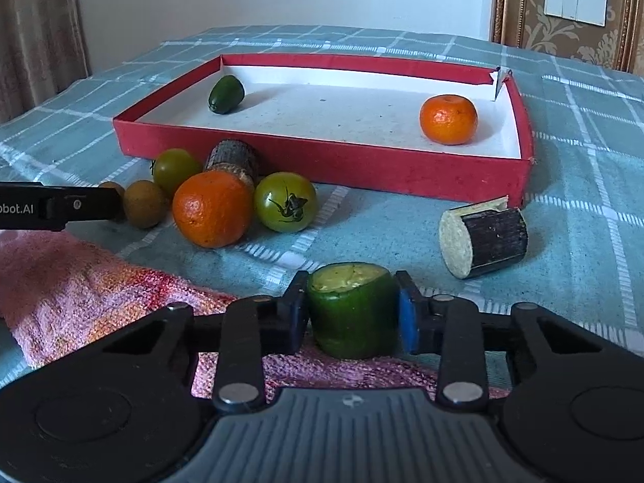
Suppose the pink towel at (61, 292) moved straight down the image without any sideways drift. Would it end up in the left half of the frame?
Yes
Moving straight at a fixed speed, which of the cucumber stub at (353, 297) or the small orange at (447, 117) would take the camera more seconds to touch?
The small orange
Cropping away the half of the image with the small orange at (447, 117), which half would be kept, left or right?
Left
Sweeping sideways from the photo's centre, which direction gets you to the pink towel at (61, 292) before you hit the edge, right or left?
Left
